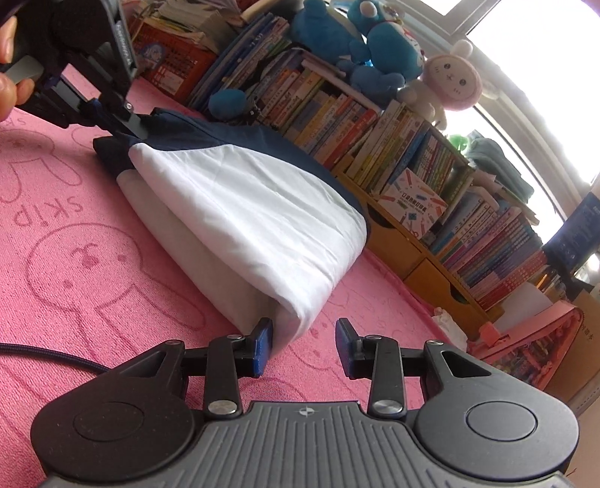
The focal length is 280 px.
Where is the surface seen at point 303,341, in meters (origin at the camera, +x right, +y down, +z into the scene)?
(-0.003, 0.066, 0.216)

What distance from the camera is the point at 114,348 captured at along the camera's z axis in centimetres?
10.8

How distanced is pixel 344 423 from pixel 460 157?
633 millimetres

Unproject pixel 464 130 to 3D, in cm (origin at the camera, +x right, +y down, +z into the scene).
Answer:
(39.8, -32.1, 57.5)

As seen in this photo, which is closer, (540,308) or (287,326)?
(287,326)

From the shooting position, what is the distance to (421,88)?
20.38 inches

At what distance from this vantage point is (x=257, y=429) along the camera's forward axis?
0.162ft

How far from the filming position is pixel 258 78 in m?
0.498

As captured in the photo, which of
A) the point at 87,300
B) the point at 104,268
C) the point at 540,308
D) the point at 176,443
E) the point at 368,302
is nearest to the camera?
the point at 176,443

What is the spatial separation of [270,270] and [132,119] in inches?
6.71

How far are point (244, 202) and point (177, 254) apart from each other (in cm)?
7.0

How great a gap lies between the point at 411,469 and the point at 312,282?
0.508 feet

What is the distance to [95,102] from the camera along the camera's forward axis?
14.8 centimetres

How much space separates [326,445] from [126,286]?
0.475 feet

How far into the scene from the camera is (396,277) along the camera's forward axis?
52.4 centimetres

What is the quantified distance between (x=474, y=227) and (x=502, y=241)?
3.55 inches

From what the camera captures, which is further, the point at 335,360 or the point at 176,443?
the point at 335,360

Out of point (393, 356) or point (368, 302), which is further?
point (368, 302)

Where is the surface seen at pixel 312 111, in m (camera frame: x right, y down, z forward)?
(0.010, -0.313, 0.541)

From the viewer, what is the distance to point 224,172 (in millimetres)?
228

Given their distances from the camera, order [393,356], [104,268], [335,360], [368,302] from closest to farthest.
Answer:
[393,356] → [104,268] → [335,360] → [368,302]

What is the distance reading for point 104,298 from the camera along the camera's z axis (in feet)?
0.400

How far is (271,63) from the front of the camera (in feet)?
1.602
